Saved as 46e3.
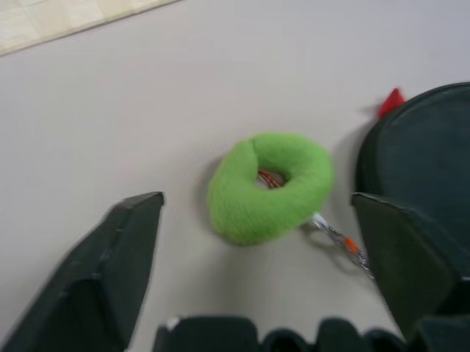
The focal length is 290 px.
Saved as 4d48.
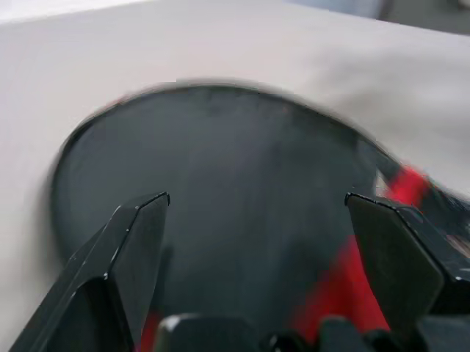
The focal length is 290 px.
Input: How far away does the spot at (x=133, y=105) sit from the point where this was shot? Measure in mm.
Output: 209
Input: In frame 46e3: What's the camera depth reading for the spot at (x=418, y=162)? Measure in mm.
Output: 160
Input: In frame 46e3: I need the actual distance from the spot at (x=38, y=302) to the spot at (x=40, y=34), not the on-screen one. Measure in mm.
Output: 294
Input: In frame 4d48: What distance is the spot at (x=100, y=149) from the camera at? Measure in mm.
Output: 163
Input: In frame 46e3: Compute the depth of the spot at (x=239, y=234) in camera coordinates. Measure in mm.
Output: 138
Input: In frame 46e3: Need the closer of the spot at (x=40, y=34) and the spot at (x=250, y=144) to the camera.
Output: spot at (x=250, y=144)
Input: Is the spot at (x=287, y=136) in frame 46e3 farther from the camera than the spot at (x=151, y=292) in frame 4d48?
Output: Yes
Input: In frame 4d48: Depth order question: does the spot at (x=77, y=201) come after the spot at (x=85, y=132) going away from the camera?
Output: No
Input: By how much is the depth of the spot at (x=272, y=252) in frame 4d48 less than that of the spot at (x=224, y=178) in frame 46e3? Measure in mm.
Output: 30
